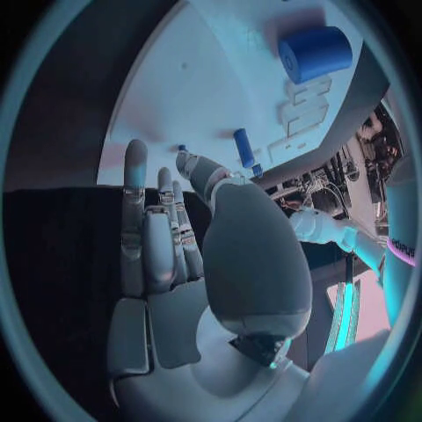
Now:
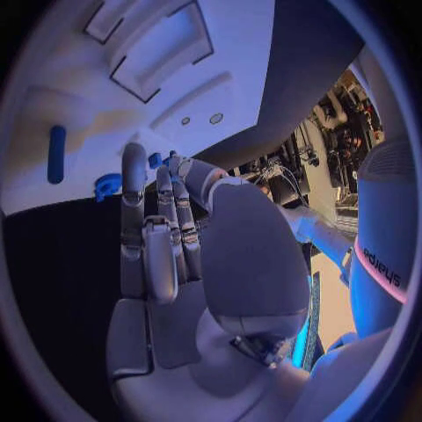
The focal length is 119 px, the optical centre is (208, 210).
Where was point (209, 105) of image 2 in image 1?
[301, 138]
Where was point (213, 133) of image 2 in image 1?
[292, 154]
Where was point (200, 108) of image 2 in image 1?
[296, 140]
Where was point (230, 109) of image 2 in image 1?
[308, 140]
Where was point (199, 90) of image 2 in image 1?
[301, 130]
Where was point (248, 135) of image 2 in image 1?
[308, 155]
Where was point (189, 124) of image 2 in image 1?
[286, 148]
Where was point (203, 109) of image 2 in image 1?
[297, 140]
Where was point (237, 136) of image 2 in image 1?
[302, 156]
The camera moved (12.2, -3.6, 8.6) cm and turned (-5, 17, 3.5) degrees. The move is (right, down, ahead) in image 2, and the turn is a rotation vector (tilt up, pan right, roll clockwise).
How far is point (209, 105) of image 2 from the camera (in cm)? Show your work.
Match in image 1: (301, 138)
Lens distortion: too large to triangulate
Depth by eye ≈ 13.4 cm
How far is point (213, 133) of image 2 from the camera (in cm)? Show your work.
Match in image 1: (292, 154)
Lens distortion: too large to triangulate
Depth by eye ≈ 21.1 cm
